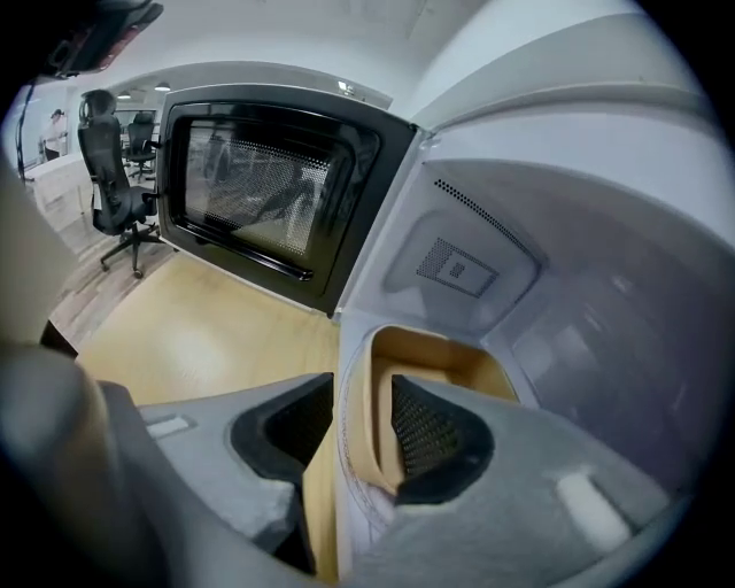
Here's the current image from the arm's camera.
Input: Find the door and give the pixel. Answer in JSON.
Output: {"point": [277, 195]}
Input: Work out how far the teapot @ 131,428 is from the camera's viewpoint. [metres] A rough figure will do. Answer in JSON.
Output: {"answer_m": null}
